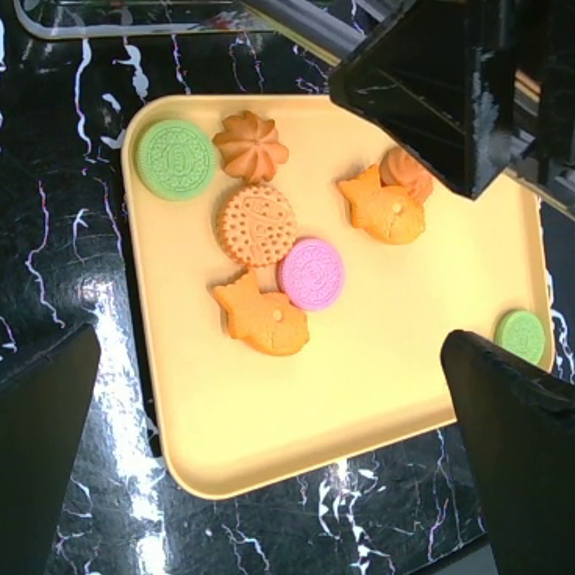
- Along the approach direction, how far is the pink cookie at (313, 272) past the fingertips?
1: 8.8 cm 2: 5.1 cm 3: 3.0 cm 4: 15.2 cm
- 4
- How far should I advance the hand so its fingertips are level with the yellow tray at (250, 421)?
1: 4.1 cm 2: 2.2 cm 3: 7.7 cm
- 3
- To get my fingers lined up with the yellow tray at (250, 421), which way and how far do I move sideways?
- 1.5 cm to the left
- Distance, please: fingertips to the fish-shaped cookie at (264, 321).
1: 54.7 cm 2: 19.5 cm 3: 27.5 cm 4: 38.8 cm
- 2
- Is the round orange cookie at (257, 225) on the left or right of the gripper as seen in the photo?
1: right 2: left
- 2
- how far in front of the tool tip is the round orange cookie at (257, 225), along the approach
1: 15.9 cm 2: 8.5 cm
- 1
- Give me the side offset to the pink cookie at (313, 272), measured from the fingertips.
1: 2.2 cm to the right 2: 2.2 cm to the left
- 1
